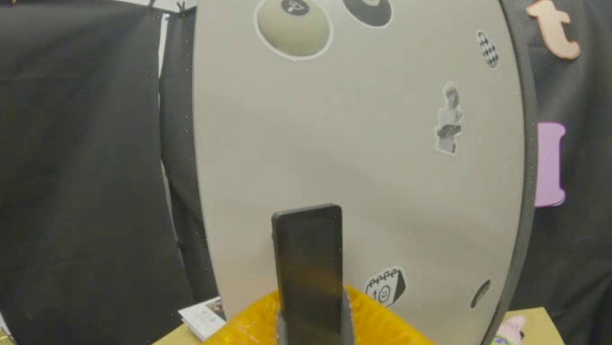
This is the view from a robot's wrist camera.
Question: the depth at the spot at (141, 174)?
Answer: I'd estimate 1071 millimeters.

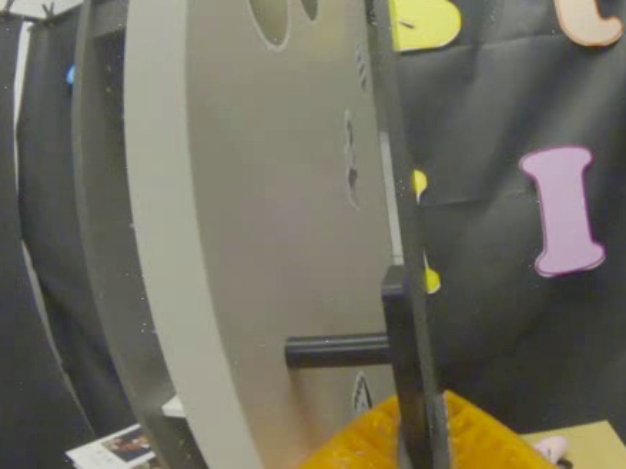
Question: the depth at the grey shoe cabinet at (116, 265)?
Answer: I'd estimate 575 millimeters.

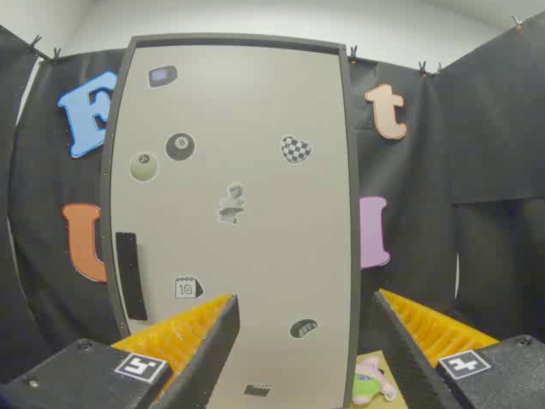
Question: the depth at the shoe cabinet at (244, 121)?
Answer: I'd estimate 406 millimeters.

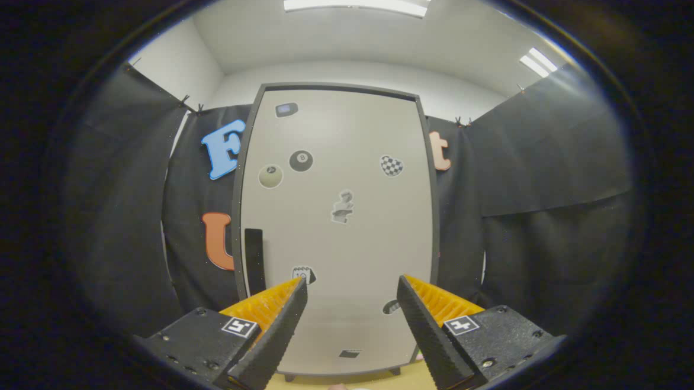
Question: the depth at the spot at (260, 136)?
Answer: I'd estimate 346 millimeters.

